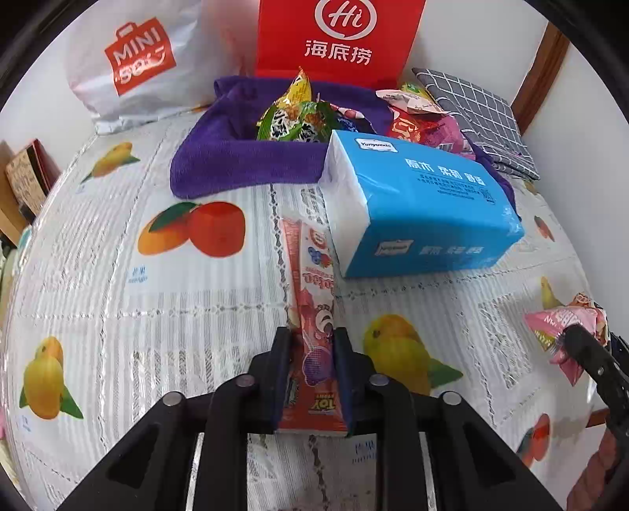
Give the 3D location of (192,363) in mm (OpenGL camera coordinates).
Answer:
(-63, -49, -113)

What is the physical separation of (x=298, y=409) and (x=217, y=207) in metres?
0.15

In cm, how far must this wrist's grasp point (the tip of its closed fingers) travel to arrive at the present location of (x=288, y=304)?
2.2

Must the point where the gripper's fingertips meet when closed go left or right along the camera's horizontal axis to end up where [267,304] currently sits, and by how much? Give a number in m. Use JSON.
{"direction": "left", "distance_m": 0.024}

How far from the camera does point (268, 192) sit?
0.595 feet

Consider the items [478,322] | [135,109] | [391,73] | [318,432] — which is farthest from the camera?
[391,73]

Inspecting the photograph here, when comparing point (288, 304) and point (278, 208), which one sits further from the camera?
point (278, 208)

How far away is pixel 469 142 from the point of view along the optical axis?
0.26m

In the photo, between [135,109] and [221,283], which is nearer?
[221,283]

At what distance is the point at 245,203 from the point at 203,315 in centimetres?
9.0

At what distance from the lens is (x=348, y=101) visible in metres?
0.29

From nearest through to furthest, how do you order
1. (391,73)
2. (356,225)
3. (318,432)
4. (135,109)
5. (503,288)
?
1. (318,432)
2. (356,225)
3. (503,288)
4. (135,109)
5. (391,73)

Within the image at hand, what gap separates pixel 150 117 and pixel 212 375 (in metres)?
0.34

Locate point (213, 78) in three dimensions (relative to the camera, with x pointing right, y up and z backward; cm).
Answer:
(-12.7, 25.8, -22.3)

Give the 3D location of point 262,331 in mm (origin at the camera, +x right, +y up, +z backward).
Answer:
(-26, -32, -129)

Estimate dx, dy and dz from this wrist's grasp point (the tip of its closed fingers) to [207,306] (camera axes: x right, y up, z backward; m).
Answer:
(-0.059, 0.015, 0.000)

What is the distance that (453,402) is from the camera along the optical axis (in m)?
0.06

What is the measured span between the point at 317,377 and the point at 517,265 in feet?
0.82

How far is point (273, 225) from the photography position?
166 millimetres

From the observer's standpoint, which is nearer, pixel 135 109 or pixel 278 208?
pixel 278 208

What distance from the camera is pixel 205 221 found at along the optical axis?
0.522 ft

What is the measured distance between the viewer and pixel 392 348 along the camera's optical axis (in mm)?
133

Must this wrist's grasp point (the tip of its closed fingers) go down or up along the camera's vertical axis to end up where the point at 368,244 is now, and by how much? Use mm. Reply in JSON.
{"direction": "up", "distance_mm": 50}

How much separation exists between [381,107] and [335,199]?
0.876ft

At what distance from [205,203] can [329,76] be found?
0.28m

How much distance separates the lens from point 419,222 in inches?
4.56

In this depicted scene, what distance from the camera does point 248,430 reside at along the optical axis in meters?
0.07
